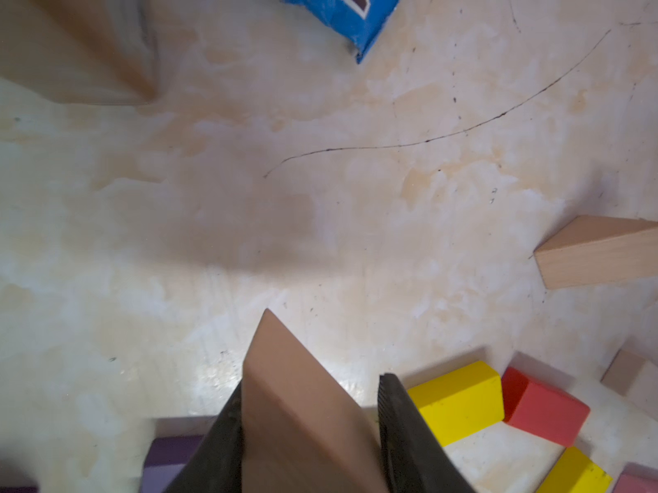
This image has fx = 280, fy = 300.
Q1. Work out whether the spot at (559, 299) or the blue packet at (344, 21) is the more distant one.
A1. the spot at (559, 299)

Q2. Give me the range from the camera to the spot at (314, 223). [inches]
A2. approx. 5.5 inches

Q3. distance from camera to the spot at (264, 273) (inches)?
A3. approx. 5.4 inches

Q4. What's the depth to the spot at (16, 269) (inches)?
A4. approx. 4.3 inches

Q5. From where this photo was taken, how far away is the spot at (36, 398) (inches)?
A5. approx. 4.7 inches

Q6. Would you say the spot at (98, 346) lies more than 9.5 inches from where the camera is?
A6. no

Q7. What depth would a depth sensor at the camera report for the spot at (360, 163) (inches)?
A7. approx. 5.5 inches

